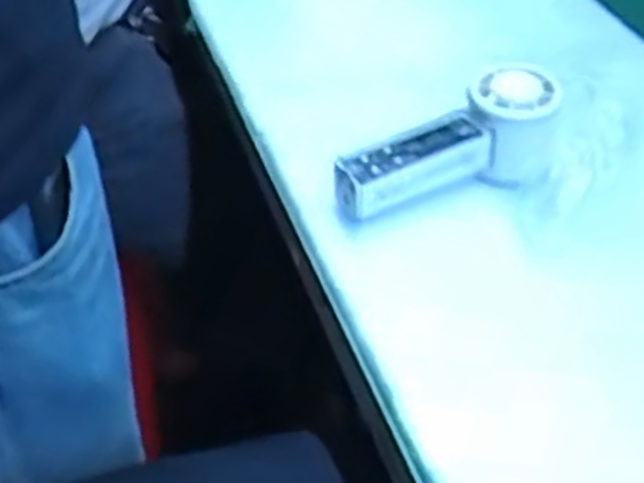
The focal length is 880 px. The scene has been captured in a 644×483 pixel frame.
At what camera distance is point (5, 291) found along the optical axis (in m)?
0.47

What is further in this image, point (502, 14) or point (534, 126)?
point (502, 14)

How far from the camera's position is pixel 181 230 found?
907 millimetres

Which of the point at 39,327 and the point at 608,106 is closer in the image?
the point at 39,327

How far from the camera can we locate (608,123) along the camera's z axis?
0.55 meters

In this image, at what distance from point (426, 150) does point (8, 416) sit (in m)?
0.30

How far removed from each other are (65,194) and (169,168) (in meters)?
0.36

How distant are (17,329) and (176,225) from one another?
0.42m

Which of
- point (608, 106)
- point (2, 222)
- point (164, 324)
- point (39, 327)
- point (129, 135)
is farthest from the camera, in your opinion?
point (164, 324)

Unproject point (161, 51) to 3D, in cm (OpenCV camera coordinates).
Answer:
(-15.0, -17.8, 81.6)

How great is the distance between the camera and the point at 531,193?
1.818 ft

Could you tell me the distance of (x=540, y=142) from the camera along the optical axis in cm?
53.3

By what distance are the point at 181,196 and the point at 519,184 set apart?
1.340 feet

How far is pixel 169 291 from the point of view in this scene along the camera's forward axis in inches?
38.59

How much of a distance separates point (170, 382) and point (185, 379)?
0.079 ft

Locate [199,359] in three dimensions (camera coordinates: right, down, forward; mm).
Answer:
(-147, 142, 1051)

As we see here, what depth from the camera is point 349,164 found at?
1.679 ft

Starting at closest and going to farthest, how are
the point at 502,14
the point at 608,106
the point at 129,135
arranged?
the point at 608,106 < the point at 129,135 < the point at 502,14

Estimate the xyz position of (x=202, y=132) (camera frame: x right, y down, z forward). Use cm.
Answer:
(-10.6, -9.8, 78.2)

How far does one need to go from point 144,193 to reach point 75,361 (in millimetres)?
384

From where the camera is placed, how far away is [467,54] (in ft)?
3.19

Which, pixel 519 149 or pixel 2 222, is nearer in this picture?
pixel 2 222

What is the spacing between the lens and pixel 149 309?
1016mm
